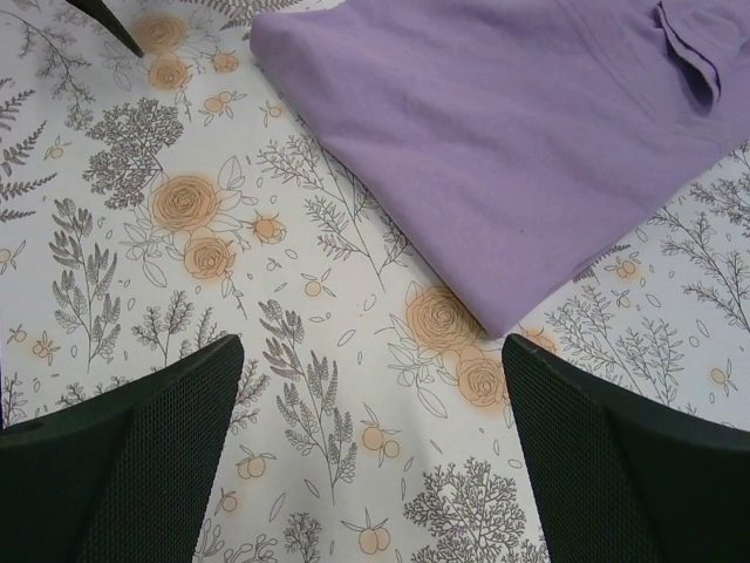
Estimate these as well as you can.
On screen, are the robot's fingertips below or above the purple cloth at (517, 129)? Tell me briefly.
In the shot, the robot's fingertips are below the purple cloth at (517, 129).
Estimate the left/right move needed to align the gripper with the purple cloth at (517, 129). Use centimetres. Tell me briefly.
9.1 cm right, more or less.
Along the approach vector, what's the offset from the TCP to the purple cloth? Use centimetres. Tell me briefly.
About 18.3 cm.
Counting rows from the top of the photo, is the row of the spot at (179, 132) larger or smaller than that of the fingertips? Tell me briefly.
The row number is smaller for the spot at (179, 132).
